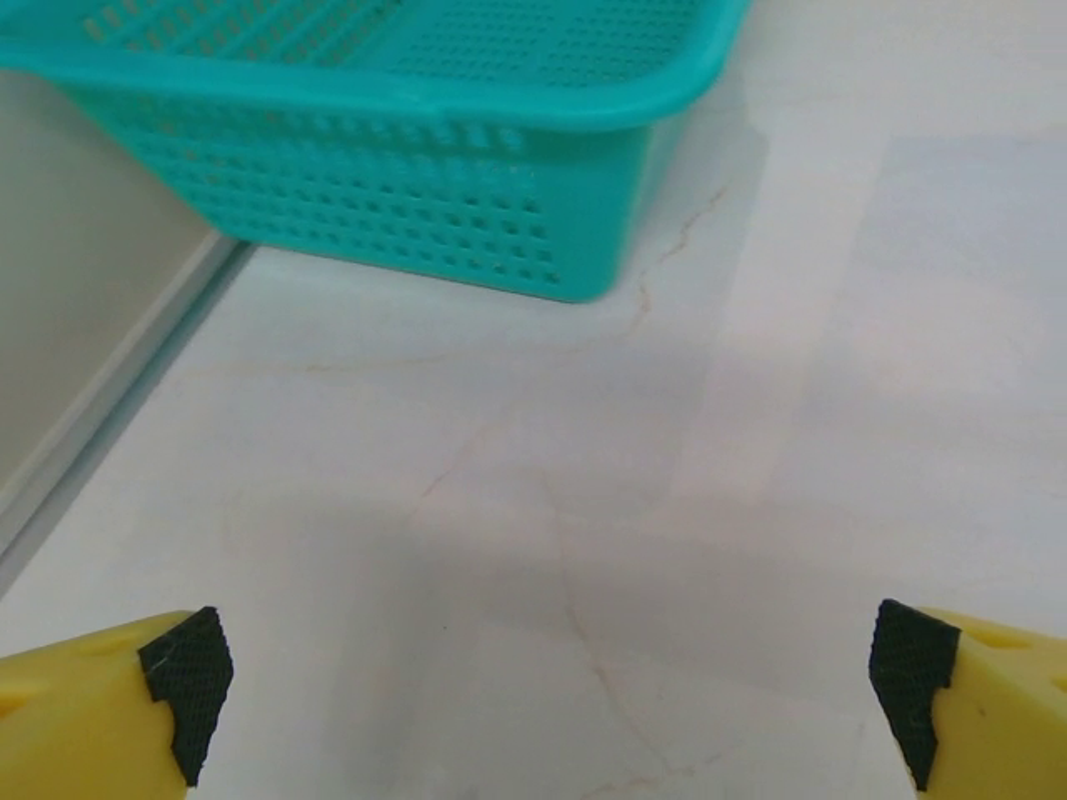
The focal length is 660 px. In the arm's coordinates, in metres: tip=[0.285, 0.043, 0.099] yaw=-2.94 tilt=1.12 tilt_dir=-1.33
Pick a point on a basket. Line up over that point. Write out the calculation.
Basket: at (484, 142)
Where the gripper would land: (576, 758)
Gap right in the image ≈ -0.015 m
Gap up in the image ≈ 0.138 m
Image right, in the arm's axes = (cos(yaw), sin(yaw)) = (cos(-2.94), sin(-2.94)) = (-0.980, -0.200)
Image up, in the arm's axes = (-sin(yaw), cos(yaw)) = (0.200, -0.980)
Move = gap right * image right + gap up * image up = -0.015 * (-0.980, -0.200) + 0.138 * (0.200, -0.980) = (0.042, -0.132) m
Goal = tip + move = (0.285, 0.043) + (0.042, -0.132) = (0.327, -0.089) m
Length of the move = sqrt(0.042^2 + (-0.132)^2) = 0.139 m
Lined up already (within 0.02 m)? 0.139 >= 0.02, so no
